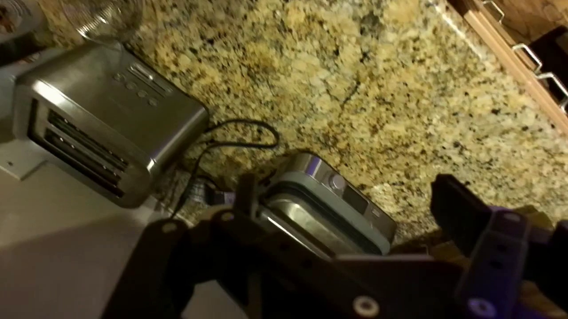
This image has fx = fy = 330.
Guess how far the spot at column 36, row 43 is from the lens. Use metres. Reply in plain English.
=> The camera is 0.657 m from the spot at column 36, row 43.
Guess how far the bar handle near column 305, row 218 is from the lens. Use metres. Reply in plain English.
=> The camera is 0.607 m from the bar handle near column 305, row 218.
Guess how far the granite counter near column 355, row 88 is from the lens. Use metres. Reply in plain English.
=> The camera is 0.558 m from the granite counter near column 355, row 88.
